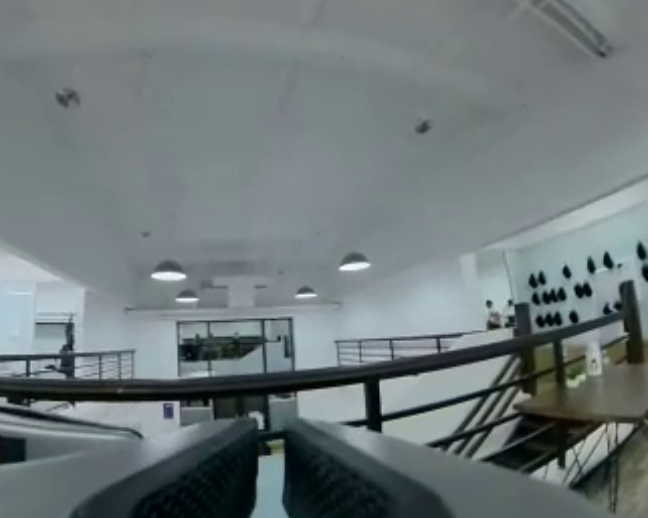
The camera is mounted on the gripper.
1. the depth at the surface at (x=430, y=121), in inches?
104.6 in
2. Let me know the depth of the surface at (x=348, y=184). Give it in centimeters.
468.4 cm
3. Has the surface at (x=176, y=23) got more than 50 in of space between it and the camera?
yes
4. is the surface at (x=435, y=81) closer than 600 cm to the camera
yes
